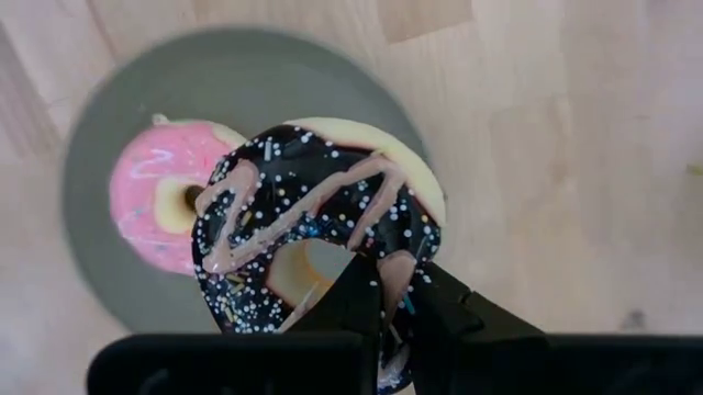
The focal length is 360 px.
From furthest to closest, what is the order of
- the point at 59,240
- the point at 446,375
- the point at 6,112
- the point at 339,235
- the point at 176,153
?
the point at 59,240 > the point at 6,112 > the point at 176,153 > the point at 339,235 > the point at 446,375

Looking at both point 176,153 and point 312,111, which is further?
point 312,111

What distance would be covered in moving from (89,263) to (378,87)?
0.188 metres

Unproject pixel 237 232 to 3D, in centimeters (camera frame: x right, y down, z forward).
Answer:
(-3.2, 0.9, 9.7)

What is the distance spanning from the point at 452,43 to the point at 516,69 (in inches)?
1.57

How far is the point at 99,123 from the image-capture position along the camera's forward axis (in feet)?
0.625

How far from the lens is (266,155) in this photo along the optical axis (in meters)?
0.092

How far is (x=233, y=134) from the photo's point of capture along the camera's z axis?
0.175 meters

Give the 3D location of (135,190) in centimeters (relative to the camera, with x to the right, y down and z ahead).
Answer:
(-10.6, -0.4, 17.2)

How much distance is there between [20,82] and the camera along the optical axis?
18.5cm

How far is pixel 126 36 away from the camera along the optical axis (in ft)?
0.597

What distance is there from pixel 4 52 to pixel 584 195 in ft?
1.091

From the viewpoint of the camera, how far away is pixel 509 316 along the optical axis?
6.5 cm

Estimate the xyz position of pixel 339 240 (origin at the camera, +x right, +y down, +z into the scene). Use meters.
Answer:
(-0.004, 0.011, 0.090)

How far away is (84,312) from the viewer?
0.731 ft

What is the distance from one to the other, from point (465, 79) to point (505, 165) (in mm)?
56

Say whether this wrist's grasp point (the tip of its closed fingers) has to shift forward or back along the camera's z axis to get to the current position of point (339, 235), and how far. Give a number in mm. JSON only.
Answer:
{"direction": "back", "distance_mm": 19}

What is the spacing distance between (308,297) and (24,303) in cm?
22.9

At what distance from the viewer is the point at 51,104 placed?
0.619 feet

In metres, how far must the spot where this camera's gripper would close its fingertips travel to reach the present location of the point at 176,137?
0.120

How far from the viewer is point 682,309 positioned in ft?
0.806

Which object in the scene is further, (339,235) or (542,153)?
(542,153)

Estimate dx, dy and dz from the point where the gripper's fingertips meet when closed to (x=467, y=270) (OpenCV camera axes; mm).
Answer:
(63, 28, 120)

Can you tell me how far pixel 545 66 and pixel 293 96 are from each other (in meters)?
0.141

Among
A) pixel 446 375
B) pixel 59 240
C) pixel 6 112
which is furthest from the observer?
pixel 59 240

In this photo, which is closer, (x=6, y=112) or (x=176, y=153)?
(x=176, y=153)

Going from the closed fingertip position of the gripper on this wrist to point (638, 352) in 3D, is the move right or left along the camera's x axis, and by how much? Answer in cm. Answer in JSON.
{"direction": "right", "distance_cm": 1.7}
